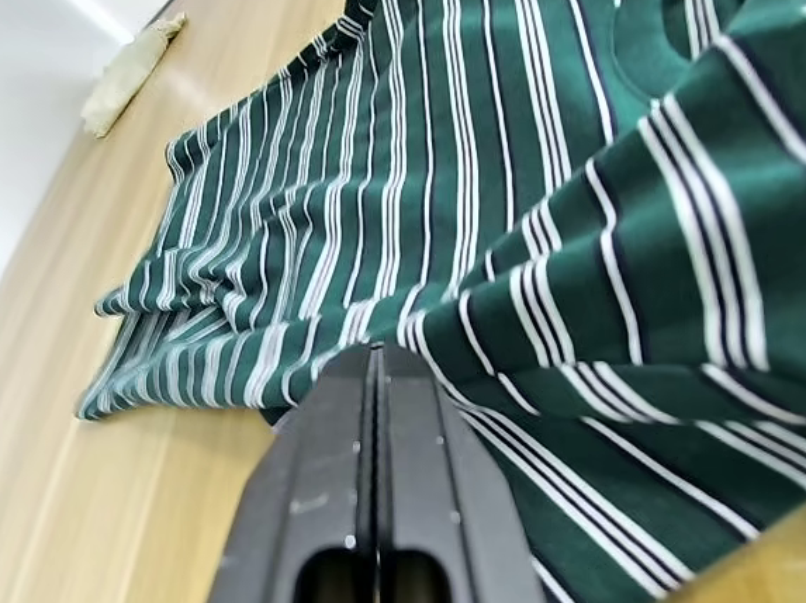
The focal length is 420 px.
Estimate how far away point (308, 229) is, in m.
0.223
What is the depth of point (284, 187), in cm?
25.5
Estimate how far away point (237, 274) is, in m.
0.239
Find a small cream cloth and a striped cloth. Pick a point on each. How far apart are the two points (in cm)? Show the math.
Small cream cloth: pixel (120, 80), depth ≈ 63.4 cm
Striped cloth: pixel (529, 172), depth ≈ 16.0 cm
Gap in the image plane ≈ 51.8 cm
Depth gap = 63.4 − 16.0 = 47.4 cm
Total distance = √(gap in the image plane² + depth gap²) = √(51.8² + 47.4²) = 70.2 cm
